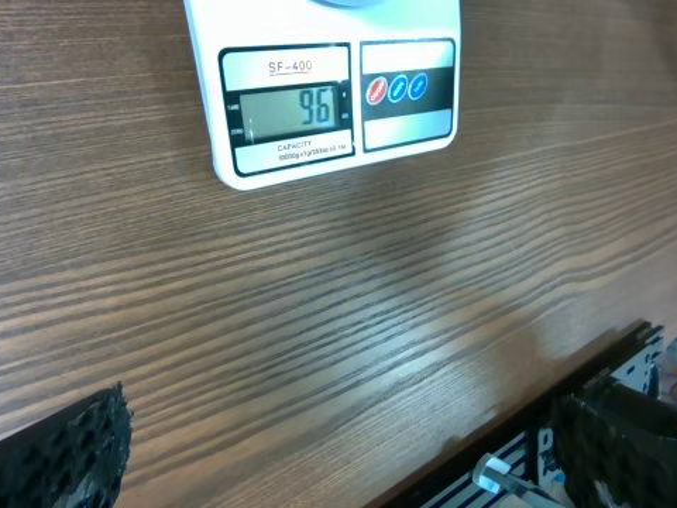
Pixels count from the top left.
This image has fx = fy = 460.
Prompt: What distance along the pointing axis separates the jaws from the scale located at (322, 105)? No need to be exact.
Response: About 0.16 m

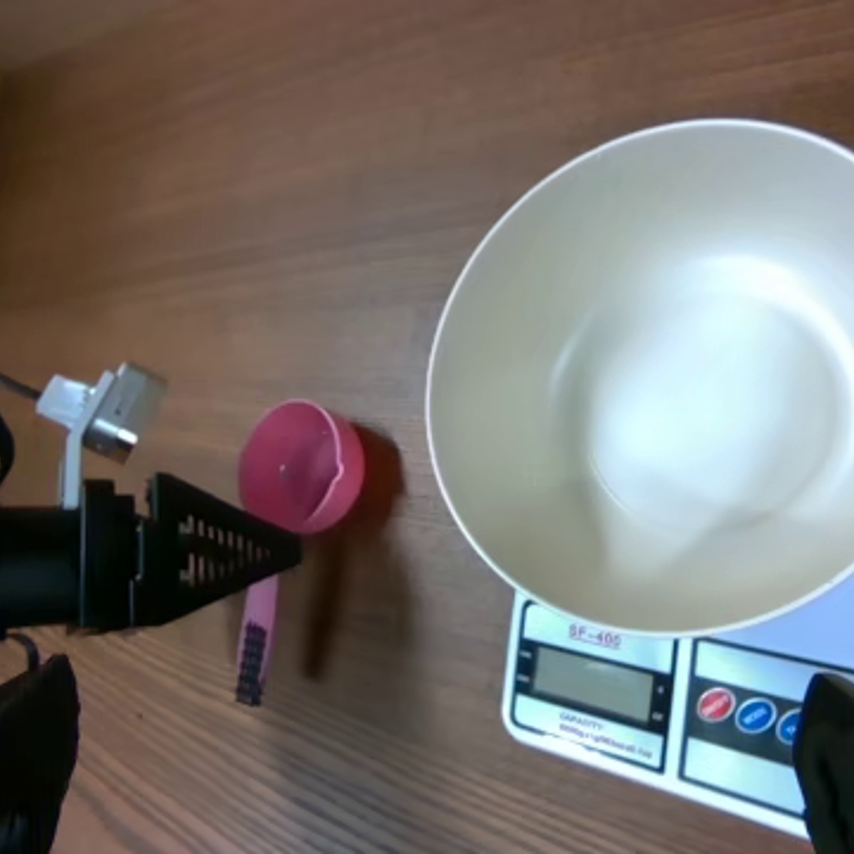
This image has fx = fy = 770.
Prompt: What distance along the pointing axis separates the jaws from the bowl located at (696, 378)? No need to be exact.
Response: About 0.21 m

